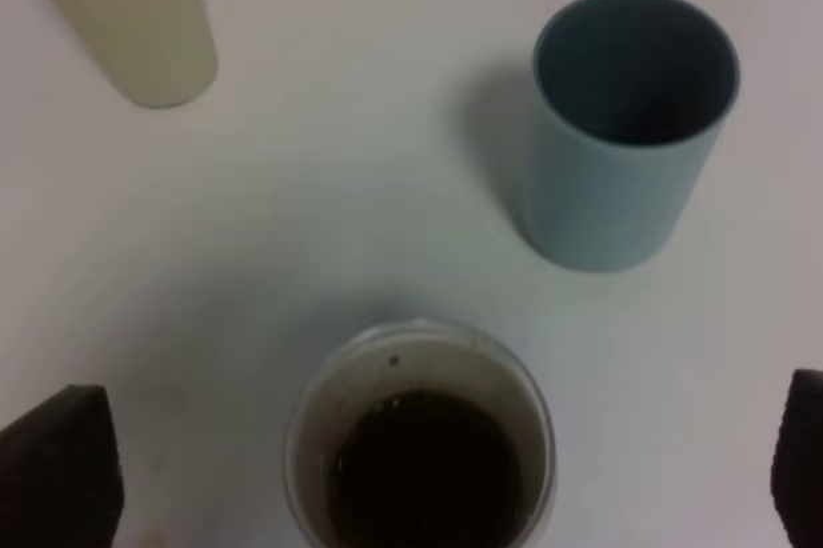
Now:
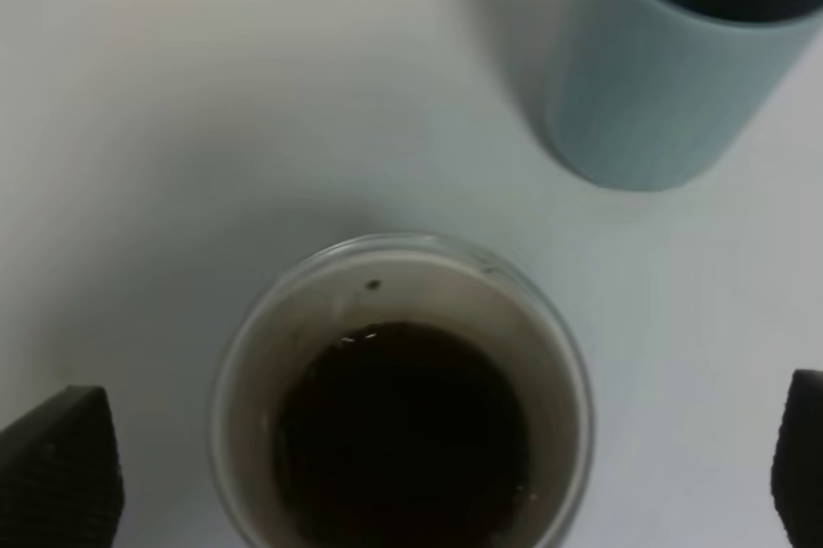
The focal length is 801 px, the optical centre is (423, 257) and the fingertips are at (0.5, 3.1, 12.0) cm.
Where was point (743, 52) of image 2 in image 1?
[658, 166]
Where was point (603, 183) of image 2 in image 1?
[573, 266]
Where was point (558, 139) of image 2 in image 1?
[535, 234]
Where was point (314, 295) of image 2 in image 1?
[350, 372]
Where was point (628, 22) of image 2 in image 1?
[568, 152]
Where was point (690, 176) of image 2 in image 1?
[642, 257]
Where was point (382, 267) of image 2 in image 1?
[399, 347]
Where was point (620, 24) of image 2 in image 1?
[563, 154]
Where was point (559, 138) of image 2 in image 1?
[536, 233]
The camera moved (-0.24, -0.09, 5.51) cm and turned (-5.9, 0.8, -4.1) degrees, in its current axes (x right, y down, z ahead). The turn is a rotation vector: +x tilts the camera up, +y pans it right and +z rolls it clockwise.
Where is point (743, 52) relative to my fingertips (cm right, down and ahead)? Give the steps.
Match in image 1: (658, 166)
Lens distortion: small
Corrected for the turn = (658, 166) rotated by (5.9, -0.8, 4.1) degrees = (659, 99)
Shift in x = 659 - 743 = -84 px
Pixels from centre = 659 - 423 = 236 px
Depth = (focal length * move right - pixels from centre * move ahead) / shift = (801 * (-0.24) - 236 * 5.51) / (-84) = (-192.24 - 1300.36) / (-84) = -1492.6 / (-84) = 17.8 cm
Right of the camera = (x - centre x) * depth / focal length = (743 - 423) * 17.8 / 801 = 7.1 cm
Down from the camera = (y - centre y) * depth / focal length = (52 - 257) * 17.8 / 801 = -4.6 cm
Offset = (right, down, depth) - fingertips = (7.1, -4.6, 17.8) - (0.5, 3.1, 12.0) = (6.6, -7.7, 5.8) cm
Would closing now pinch that exact spot? no
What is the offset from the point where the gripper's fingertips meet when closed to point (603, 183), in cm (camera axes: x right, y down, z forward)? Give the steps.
Match in image 1: (573, 266)
Lens distortion: small
Corrected for the turn = (573, 266) rotated by (5.9, -0.8, 4.1) degrees = (564, 194)
Shift in x = 564 - 603 = -39 px
Pixels from centre = 564 - 423 = 141 px
Depth = (focal length * move right - pixels from centre * move ahead) / shift = (801 * (-0.24) - 141 * 5.51) / (-39) = (-192.24 - 776.91) / (-39) = -969.15 / (-39) = 24.8 cm
Right of the camera = (x - centre x) * depth / focal length = (603 - 423) * 24.8 / 801 = 5.6 cm
Down from the camera = (y - centre y) * depth / focal length = (183 - 257) * 24.8 / 801 = -2.3 cm
Offset = (right, down, depth) - fingertips = (5.6, -2.3, 24.8) - (0.5, 3.1, 12.0) = (5.1, -5.4, 12.8) cm
Would closing now pinch that exact spot? no
